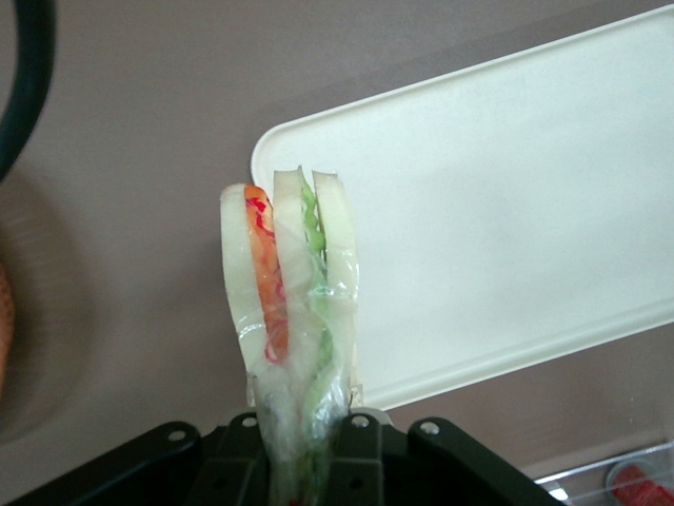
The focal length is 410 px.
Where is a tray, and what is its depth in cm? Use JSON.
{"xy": [506, 190], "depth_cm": 34.5}
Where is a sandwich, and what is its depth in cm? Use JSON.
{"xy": [290, 317], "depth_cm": 13.7}
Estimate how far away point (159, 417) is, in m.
0.377
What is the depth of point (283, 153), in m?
0.327
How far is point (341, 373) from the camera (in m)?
0.131
